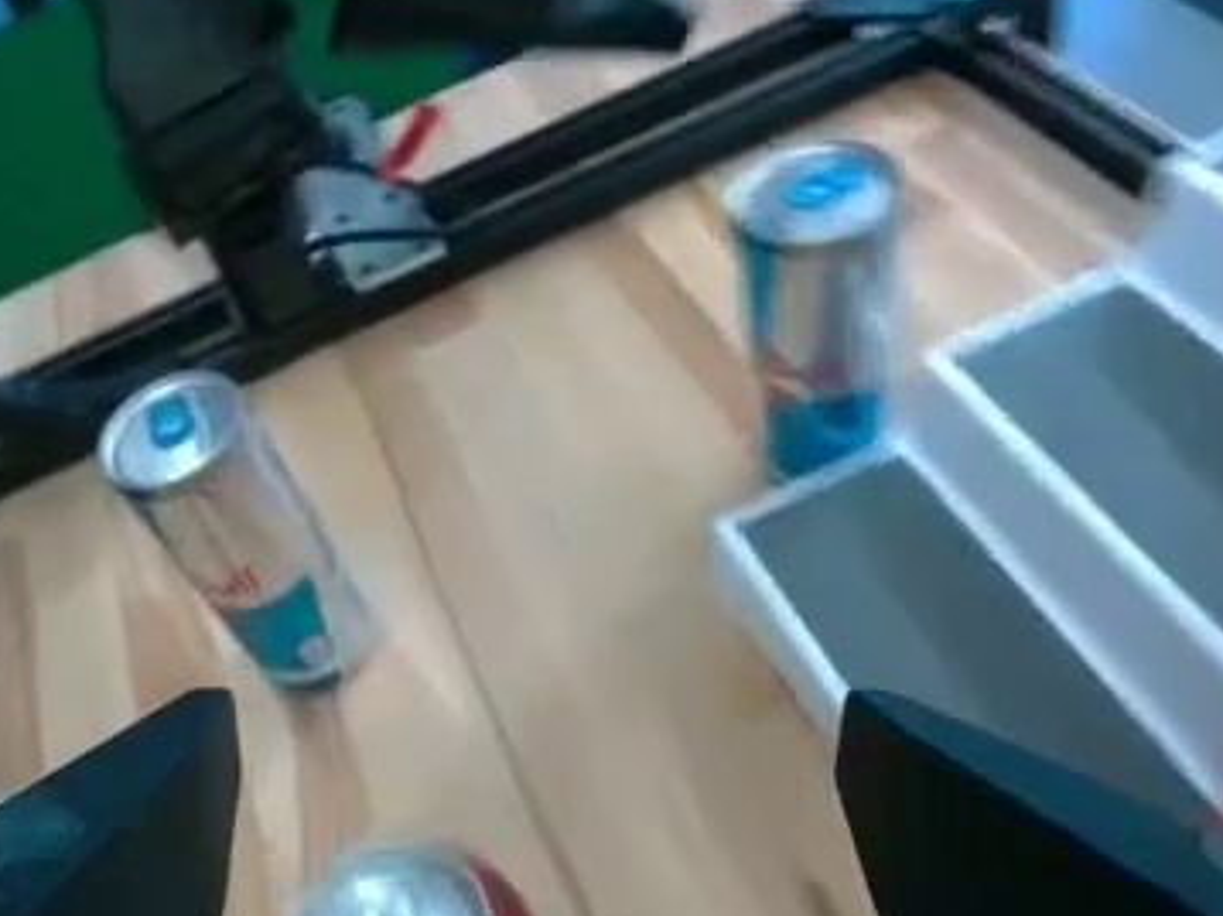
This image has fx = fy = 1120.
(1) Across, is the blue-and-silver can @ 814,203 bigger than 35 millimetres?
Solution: yes
